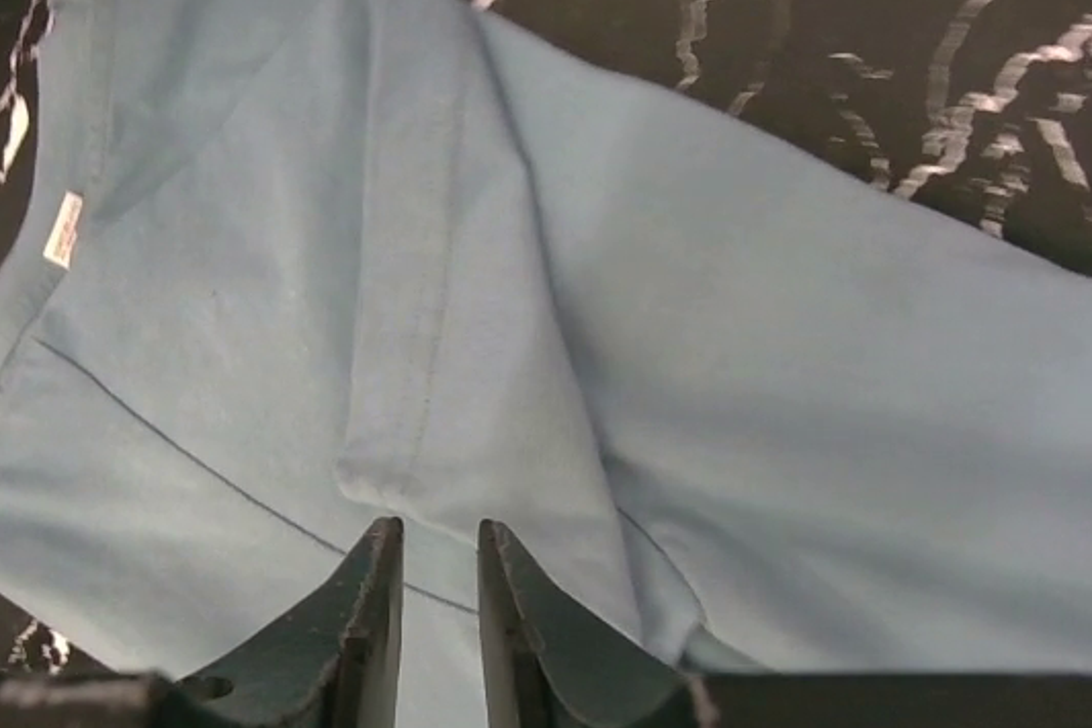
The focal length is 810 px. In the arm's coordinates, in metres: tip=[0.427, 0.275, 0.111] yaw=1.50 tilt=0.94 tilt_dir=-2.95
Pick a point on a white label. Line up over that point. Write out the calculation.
White label: pixel (62, 240)
Going straight down, the gripper lands at: (538, 510)
Offset right in the picture ~ -0.174 m
Offset up in the picture ~ 0.094 m
Picture right, in the arm's axes = (cos(yaw), sin(yaw)) = (cos(1.50), sin(1.50)) = (0.071, 0.997)
Picture up, in the arm's axes = (-sin(yaw), cos(yaw)) = (-0.997, 0.071)
Move = offset right * picture right + offset up * picture up = -0.174 * (0.071, 0.997) + 0.094 * (-0.997, 0.071) = (-0.106, -0.167) m
Target = tip + move = (0.427, 0.275) + (-0.106, -0.167) = (0.321, 0.108) m
Length of the move = sqrt((-0.106)**2 + (-0.167)**2) = 0.198 m
Lined up to begin with (within 0.02 m)? 0.198 >= 0.02, so no
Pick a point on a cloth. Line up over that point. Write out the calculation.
Cloth: pixel (423, 267)
Going straight down, the gripper lands at: (538, 510)
Offset right in the picture ~ -0.035 m
Offset up in the picture ~ 0.073 m
Picture right, in the arm's axes = (cos(yaw), sin(yaw)) = (cos(1.50), sin(1.50)) = (0.071, 0.997)
Picture up, in the arm's axes = (-sin(yaw), cos(yaw)) = (-0.997, 0.071)
Move = offset right * picture right + offset up * picture up = -0.035 * (0.071, 0.997) + 0.073 * (-0.997, 0.071) = (-0.075, -0.030) m
Target = tip + move = (0.427, 0.275) + (-0.075, -0.030) = (0.352, 0.245) m
Length of the move = sqrt((-0.075)**2 + (-0.030)**2) = 0.081 m
Lined up to begin with (within 0.02 m)? 0.081 >= 0.02, so no
